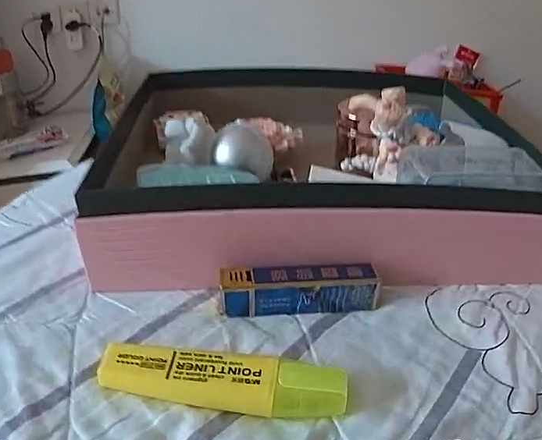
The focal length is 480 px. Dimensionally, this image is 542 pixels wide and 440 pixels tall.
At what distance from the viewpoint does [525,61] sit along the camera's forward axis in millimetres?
1414

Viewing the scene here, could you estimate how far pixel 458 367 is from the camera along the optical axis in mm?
204

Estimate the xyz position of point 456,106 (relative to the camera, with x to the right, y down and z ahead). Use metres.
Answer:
(0.171, -0.109, 0.415)

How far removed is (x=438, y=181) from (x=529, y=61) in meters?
1.52

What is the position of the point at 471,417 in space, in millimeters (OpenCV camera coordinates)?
(87, 79, 179)

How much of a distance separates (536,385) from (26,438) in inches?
9.02

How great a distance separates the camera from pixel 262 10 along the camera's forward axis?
4.248 ft

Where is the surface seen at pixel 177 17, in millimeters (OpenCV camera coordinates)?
(-249, -589, 1277)

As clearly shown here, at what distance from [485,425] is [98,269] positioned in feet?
0.66

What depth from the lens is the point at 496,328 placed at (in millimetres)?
225

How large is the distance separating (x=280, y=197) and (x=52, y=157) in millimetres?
1018

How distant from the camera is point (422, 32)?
135.9 centimetres

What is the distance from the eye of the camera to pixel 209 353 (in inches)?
7.57

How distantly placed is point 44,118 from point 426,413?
1392 millimetres

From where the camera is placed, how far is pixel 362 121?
0.32 m

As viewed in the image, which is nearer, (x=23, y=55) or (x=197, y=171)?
(x=197, y=171)

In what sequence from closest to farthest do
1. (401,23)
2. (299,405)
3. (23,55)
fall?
(299,405) → (23,55) → (401,23)

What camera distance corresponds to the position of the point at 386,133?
0.29m

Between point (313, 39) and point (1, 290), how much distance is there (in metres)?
1.28

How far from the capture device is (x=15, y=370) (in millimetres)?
191

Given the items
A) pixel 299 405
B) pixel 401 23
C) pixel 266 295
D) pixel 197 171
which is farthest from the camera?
pixel 401 23
